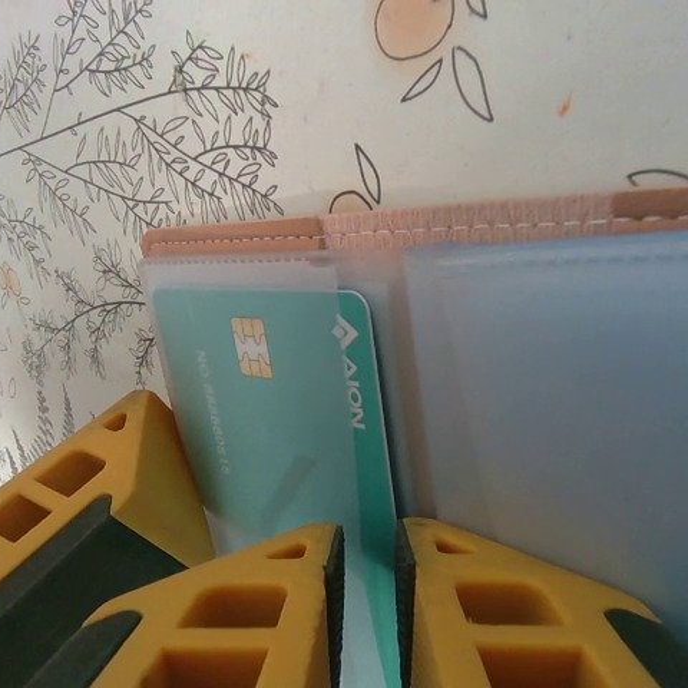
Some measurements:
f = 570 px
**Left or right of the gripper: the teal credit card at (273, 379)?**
Left

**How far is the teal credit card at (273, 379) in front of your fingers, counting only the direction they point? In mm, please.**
Approximately 21 mm

